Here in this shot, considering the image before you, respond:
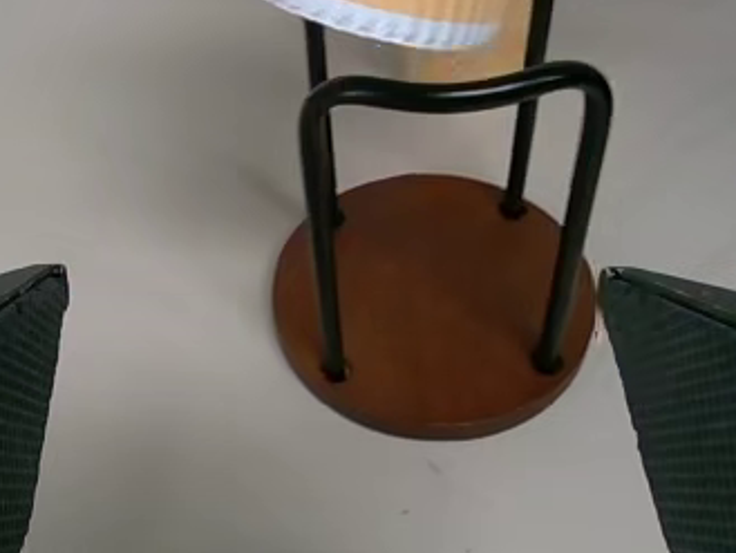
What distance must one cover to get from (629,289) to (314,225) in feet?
0.385

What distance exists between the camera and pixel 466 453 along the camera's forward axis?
0.268 meters

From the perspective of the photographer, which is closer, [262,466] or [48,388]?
[48,388]

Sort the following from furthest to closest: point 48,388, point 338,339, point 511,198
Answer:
point 511,198 > point 338,339 > point 48,388

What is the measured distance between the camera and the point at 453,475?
10.35 inches

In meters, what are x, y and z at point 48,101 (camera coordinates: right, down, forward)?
(-0.140, -0.076, 0.368)

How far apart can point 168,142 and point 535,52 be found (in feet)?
0.517

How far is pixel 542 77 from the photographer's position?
199 millimetres

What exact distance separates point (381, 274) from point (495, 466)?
0.073 metres

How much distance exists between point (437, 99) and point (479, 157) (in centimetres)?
14.9

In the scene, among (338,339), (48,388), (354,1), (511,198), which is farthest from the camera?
(511,198)

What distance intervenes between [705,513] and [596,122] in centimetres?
13.9

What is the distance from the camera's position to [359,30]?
0.186 m

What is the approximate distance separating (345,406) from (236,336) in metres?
0.048

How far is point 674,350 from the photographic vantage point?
9.4cm

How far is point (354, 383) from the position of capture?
27.1 centimetres

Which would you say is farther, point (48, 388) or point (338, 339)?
point (338, 339)

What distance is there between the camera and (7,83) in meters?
0.377

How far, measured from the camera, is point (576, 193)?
0.221m

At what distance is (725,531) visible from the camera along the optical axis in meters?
0.085

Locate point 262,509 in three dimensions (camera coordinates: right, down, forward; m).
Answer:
(-0.031, 0.067, 0.255)

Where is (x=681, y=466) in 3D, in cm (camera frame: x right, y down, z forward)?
(3.0, 1.9, 9.3)
